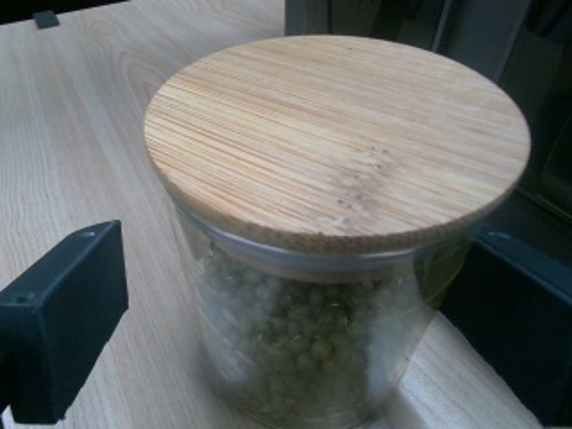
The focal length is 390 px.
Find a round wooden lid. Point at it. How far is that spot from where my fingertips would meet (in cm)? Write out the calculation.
Where the fingertips would meet: pixel (280, 237), depth ≈ 11.2 cm
Round wooden lid: pixel (338, 145), depth ≈ 9.1 cm
Forward = object depth − fingertip depth = 9.1 − 11.2 = -2.1 cm
Right of the fingertips ≈ 1.2 cm
Down from the fingertips ≈ -2.3 cm
Distance = √(forward² + right² + down²) = √((-2.1)² + 1.2² + (-2.3)²) = 3.3 cm
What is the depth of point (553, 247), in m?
0.156
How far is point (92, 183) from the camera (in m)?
0.250
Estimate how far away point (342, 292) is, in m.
0.085
